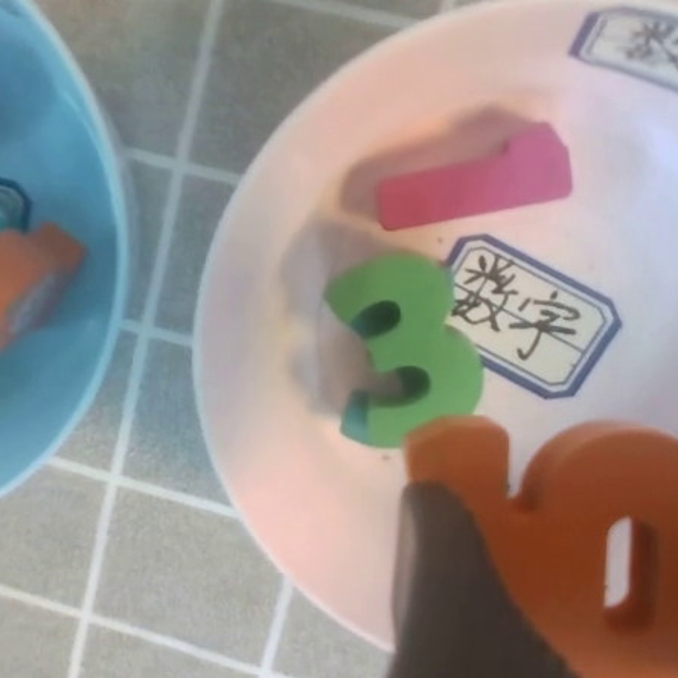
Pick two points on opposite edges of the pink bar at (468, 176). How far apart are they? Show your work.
Real size ≈ 3.8 cm
Edge pixels: (376, 195), (569, 156)
Apparent size = √((569 - 376)² + (195 - 156)²) = 197 px
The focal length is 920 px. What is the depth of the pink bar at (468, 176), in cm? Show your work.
Distance from the camera = focal length × real size / apparent size = 920 × 3.8 / 197 = 17.7 cm
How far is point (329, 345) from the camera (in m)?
0.210
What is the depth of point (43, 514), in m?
0.239
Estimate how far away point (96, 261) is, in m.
0.219
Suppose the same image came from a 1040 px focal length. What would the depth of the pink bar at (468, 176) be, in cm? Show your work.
Distance from the camera = focal length × real size / apparent size = 1040 × 3.8 / 197 = 20.1 cm
